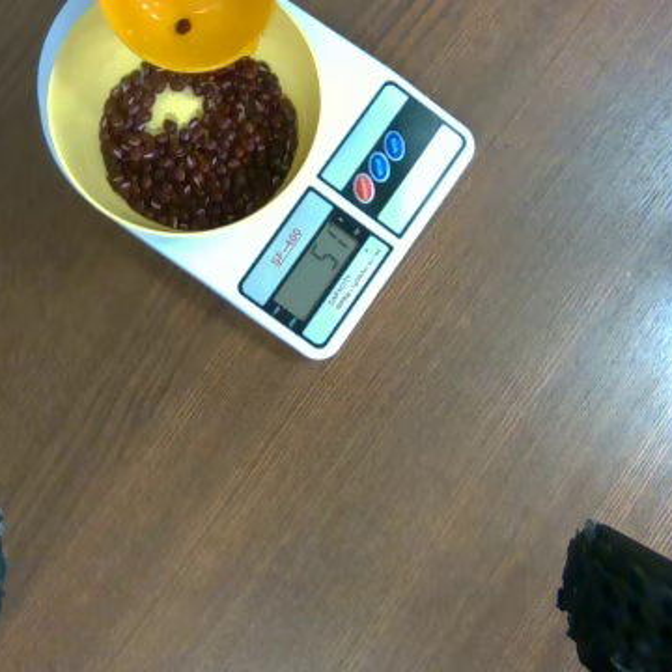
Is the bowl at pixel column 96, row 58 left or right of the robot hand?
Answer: Left
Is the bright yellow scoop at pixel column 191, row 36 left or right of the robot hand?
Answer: Left
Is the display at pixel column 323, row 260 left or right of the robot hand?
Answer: Right
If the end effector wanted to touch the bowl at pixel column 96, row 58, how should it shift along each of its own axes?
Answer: Left: 9.5 cm, up: 6.5 cm, forward: 24.7 cm
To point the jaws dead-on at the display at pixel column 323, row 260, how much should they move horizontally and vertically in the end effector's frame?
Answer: Right: 1.6 cm, down: 3.2 cm
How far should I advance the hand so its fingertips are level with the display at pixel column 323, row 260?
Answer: Approximately 23.4 cm
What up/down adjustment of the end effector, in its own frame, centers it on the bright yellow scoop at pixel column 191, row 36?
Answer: Up: 7.4 cm
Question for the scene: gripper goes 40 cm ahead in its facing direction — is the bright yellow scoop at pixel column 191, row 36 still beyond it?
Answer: No
